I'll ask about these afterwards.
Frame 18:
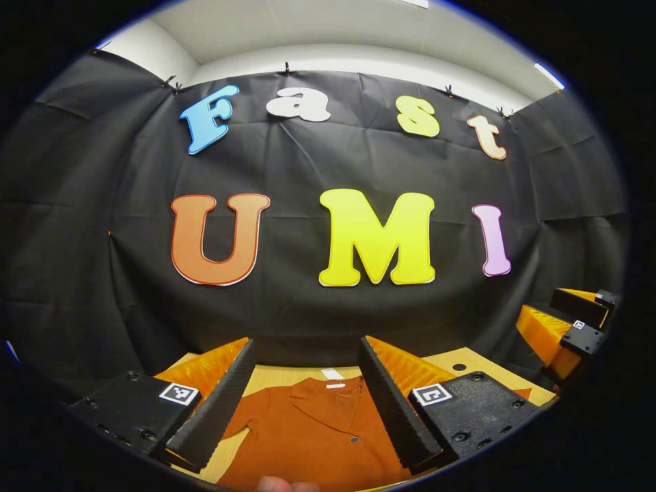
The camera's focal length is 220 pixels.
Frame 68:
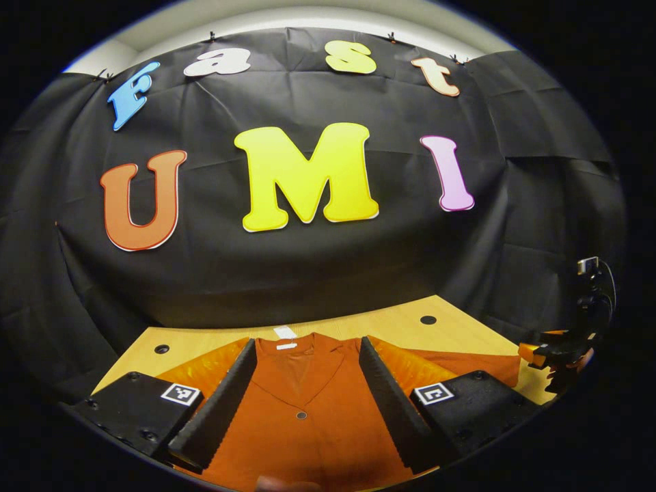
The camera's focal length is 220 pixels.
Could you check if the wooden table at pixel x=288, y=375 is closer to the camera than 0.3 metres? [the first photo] no
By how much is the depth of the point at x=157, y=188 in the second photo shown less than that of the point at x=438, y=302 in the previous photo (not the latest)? 0.170 metres
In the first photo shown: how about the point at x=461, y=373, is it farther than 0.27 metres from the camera yes
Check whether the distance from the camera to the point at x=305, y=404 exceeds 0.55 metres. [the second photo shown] no
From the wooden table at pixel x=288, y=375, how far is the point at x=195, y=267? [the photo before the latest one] 0.479 metres
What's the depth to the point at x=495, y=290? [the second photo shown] 0.832 metres
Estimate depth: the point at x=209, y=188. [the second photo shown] 0.500 metres
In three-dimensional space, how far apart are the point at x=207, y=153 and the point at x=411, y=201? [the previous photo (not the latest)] 0.711 metres
